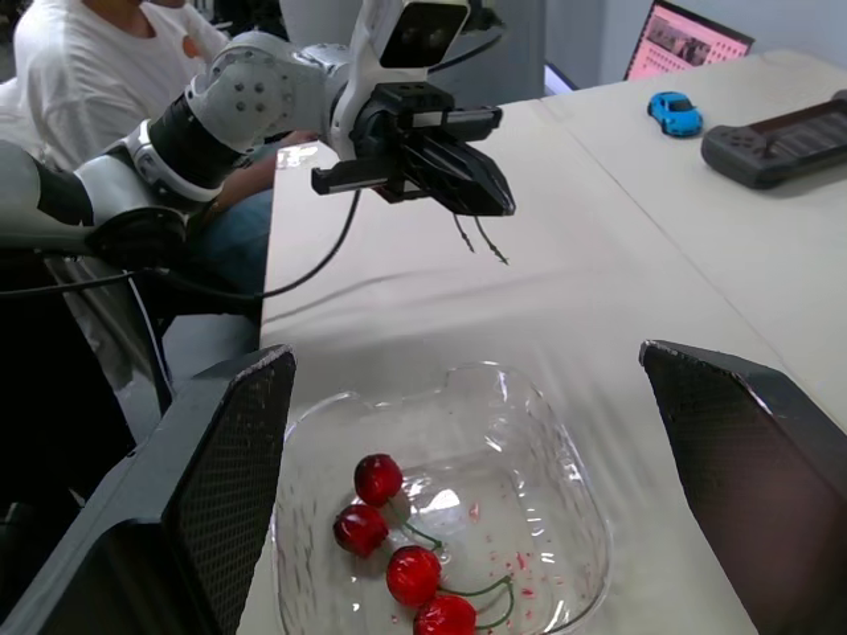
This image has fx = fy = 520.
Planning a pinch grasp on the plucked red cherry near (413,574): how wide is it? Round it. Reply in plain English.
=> The span of the plucked red cherry near (413,574) from edge to edge is 0.03 m.
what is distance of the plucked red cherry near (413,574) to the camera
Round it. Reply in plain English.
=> Along the camera's viewing axis, the plucked red cherry near (413,574) is 0.28 m out.
